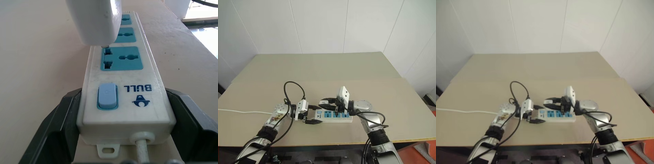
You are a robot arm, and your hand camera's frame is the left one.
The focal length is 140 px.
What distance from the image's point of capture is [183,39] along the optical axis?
195 mm

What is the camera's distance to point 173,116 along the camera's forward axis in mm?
76

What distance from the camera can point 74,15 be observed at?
0.070 meters

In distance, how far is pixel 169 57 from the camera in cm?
16.7

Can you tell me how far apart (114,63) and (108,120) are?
51mm

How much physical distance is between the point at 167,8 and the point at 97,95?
0.285 metres

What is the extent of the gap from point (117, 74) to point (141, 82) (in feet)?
0.064

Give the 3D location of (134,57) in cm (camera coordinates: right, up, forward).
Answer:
(2.2, 2.2, 11.9)

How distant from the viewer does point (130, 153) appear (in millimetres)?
95

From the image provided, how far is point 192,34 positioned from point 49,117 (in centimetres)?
22.5

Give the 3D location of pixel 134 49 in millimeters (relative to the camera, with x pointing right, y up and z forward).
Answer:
(23, 30, 123)

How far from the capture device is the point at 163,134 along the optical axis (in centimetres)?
8.2

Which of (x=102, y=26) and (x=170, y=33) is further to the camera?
(x=170, y=33)

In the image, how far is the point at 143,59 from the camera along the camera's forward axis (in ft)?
0.369

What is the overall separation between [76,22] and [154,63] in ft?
0.223

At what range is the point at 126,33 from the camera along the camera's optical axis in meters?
0.142

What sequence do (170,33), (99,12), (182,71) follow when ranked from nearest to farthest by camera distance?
(99,12) → (182,71) → (170,33)

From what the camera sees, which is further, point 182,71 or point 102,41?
point 182,71

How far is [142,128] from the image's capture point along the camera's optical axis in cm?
7.6

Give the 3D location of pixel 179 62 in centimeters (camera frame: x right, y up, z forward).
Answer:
(8.5, 2.4, 16.0)

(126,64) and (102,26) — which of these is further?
(126,64)

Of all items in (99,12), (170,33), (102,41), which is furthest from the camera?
(170,33)
